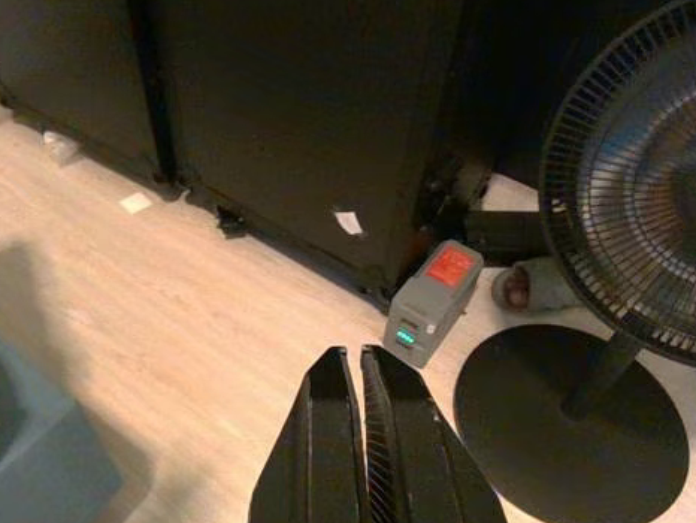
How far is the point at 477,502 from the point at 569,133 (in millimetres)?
579

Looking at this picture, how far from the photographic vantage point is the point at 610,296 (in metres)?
0.629

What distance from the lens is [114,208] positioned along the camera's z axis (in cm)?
111.0

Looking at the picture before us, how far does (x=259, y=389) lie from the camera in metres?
0.880

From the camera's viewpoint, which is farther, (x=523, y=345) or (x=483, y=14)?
(x=523, y=345)

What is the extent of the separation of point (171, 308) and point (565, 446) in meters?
0.619

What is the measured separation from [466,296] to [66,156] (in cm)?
82.6

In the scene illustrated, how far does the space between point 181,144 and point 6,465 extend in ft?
2.006

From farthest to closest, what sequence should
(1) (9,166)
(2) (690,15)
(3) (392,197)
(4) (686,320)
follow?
(1) (9,166), (3) (392,197), (4) (686,320), (2) (690,15)

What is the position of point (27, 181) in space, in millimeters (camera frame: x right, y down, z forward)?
(-626, -157, 1151)

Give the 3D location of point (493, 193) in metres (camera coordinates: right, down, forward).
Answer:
(0.268, -0.125, 1.164)

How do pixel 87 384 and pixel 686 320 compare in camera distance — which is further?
pixel 87 384

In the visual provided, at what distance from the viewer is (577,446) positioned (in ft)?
2.742

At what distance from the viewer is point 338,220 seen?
887mm

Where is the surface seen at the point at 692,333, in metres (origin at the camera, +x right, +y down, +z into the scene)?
(0.326, 0.070, 0.601)

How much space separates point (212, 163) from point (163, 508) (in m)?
0.524

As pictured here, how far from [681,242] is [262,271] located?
2.090 ft

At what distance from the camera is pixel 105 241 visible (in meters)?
1.054

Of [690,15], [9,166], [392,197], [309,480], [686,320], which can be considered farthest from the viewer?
[9,166]

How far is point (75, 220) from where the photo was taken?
108.7 cm

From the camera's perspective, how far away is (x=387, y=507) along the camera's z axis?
0.075 metres

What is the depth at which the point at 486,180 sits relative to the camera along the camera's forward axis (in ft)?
3.448
